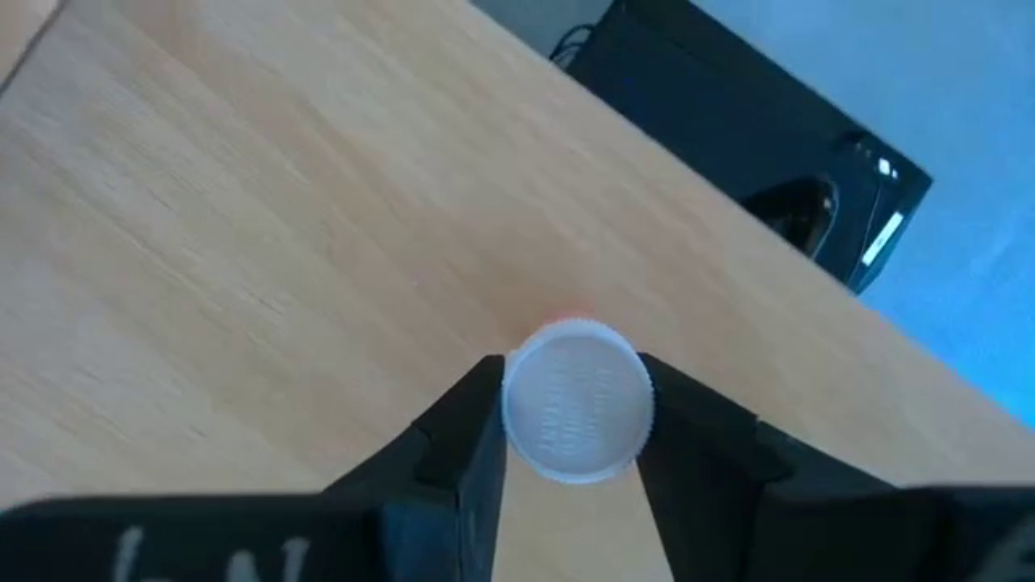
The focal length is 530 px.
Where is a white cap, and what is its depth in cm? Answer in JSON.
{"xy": [576, 379], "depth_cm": 8.9}
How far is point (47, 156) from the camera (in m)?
0.151
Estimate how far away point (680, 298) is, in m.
0.150
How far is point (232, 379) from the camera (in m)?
0.153
